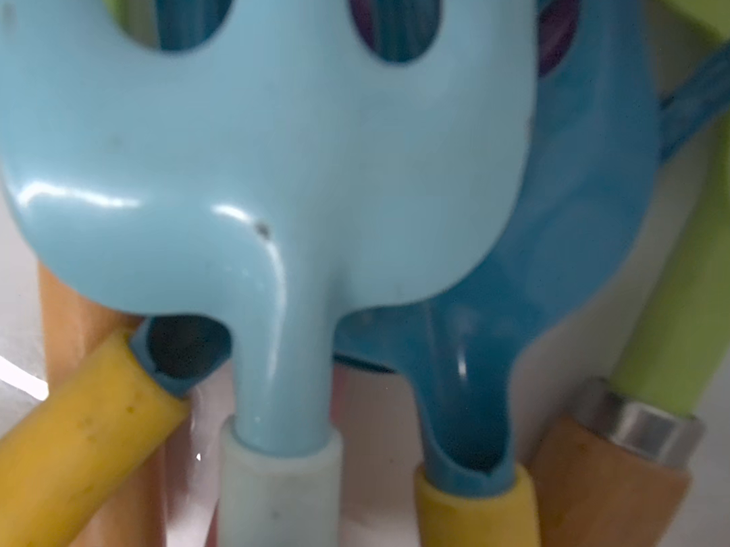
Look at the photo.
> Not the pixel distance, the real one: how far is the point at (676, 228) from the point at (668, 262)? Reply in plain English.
The distance is about 0.9 cm.
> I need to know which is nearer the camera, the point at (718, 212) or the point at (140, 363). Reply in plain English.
Looks like the point at (140, 363).
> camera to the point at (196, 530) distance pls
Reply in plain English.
It's 10.2 cm away.
